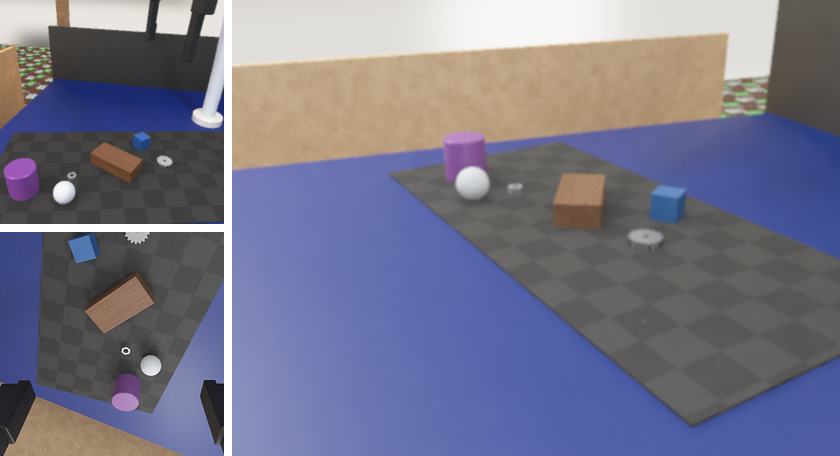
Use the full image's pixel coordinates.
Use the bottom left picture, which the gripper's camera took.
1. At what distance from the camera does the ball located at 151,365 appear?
Roughly 16.3 in
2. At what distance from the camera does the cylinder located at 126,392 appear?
Roughly 17.1 in
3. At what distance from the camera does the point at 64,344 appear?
Roughly 18.1 in
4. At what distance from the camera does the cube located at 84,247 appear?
Roughly 12.5 in
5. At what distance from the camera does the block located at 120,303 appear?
Roughly 14.2 in
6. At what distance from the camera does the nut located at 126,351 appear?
Roughly 17.5 in
